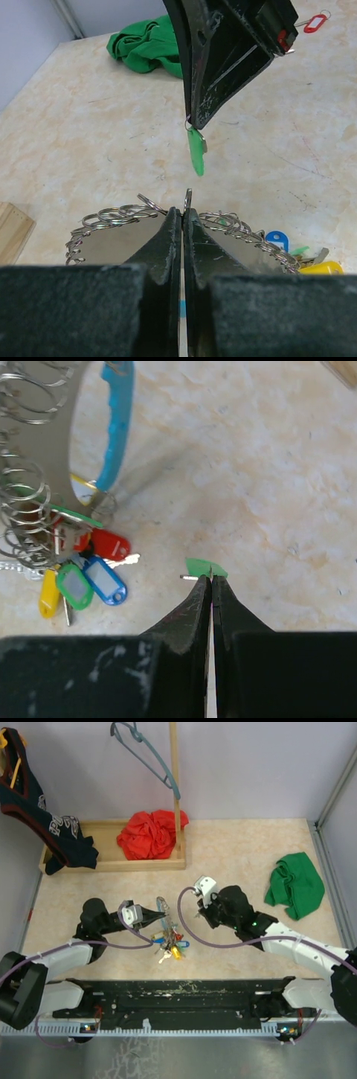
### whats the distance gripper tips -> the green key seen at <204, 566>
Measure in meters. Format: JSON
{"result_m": 0.116}

